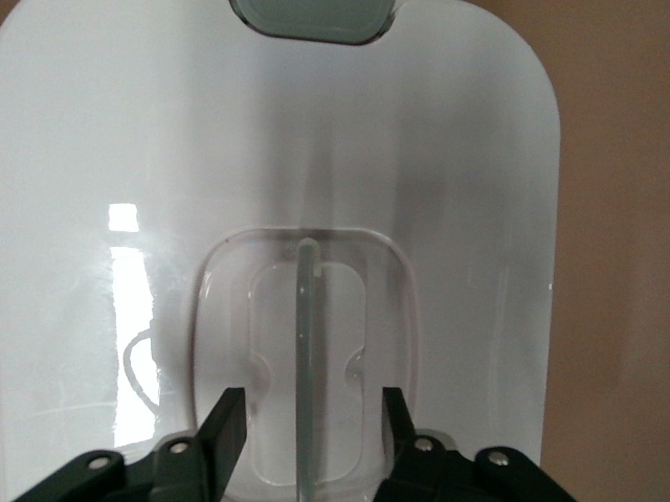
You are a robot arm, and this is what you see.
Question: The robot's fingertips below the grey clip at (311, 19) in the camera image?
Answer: yes

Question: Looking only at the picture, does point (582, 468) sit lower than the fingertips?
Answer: yes

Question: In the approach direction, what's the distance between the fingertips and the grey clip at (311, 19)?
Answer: 1.0 in

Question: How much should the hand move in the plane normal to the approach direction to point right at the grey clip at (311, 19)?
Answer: left 0.1 in, then up 6.5 in

